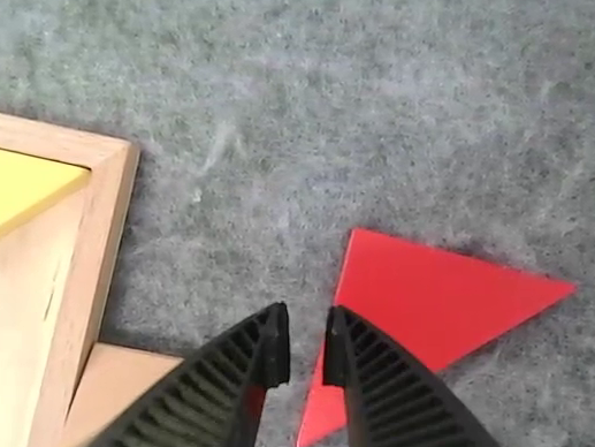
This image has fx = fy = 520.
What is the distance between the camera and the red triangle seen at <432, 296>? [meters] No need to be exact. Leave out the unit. 0.15
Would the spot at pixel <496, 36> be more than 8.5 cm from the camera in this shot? Yes
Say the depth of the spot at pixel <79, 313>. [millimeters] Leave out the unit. 157
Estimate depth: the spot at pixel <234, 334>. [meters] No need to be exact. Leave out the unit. 0.12
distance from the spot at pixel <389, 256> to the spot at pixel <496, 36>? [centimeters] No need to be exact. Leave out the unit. 8
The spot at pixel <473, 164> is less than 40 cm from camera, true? Yes
